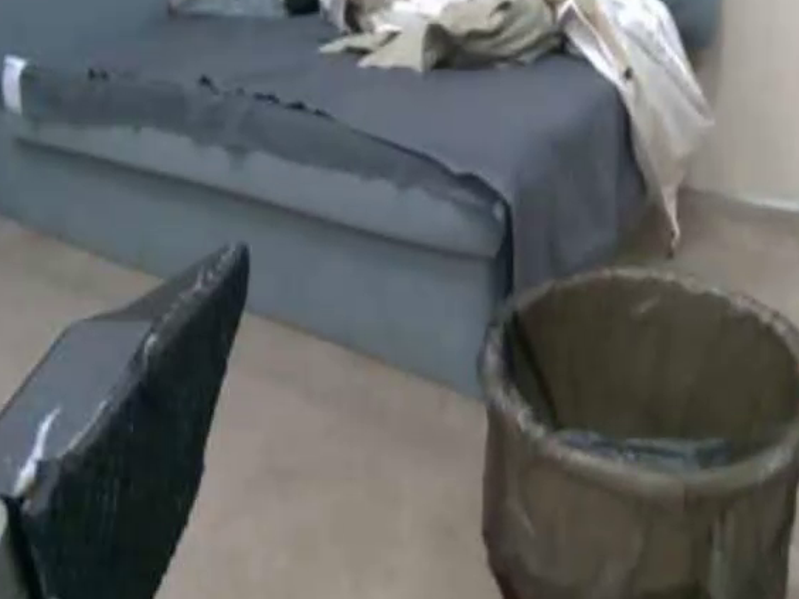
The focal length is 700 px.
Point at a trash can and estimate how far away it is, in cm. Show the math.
Position in the image: (643, 473)
Edge pixels: (487, 448), (795, 504)
Size in pixels = sqrt((795 - 487)^2 + (504 - 448)^2) = 313 px
Actual size ≈ 21.1 cm
Distance from the camera = focal length * actual size / size in pixels = 700 * 21.1 / 313 = 47.2 cm
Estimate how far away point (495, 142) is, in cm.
86.4
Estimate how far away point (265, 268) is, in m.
1.128
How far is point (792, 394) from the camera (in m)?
0.517
